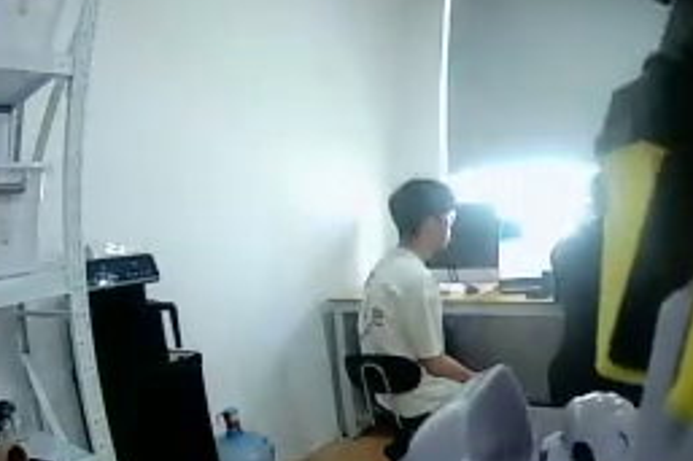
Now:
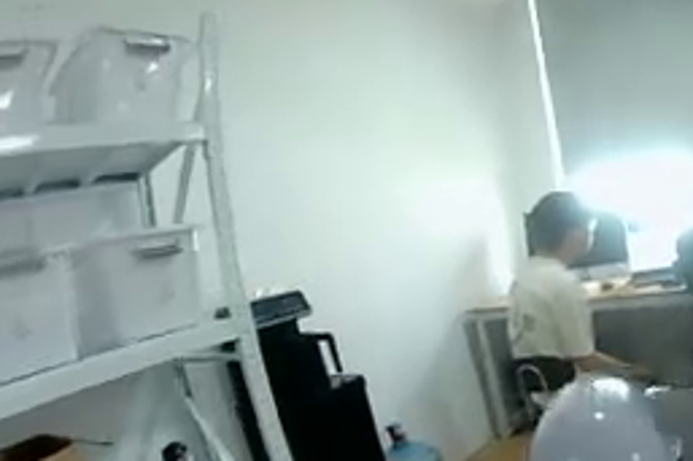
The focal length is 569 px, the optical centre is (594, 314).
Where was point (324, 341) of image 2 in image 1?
[167, 311]
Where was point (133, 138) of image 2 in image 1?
[6, 64]
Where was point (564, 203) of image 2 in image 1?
[427, 191]
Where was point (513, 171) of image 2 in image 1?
[396, 160]
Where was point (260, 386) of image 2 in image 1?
[85, 351]
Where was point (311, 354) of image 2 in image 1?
[153, 324]
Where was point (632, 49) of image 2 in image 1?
[537, 52]
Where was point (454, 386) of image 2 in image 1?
[303, 377]
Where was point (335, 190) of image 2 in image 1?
[208, 153]
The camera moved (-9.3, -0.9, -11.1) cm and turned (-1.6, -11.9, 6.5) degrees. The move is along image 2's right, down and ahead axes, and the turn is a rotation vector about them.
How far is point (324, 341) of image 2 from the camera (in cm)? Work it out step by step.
Same point in image 1: (167, 311)
Lens distortion: too large to triangulate
Depth by eye ~ 167.8 cm
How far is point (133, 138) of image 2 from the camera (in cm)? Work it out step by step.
Same point in image 1: (6, 64)
Lens distortion: too large to triangulate
Depth by eye ~ 90.0 cm
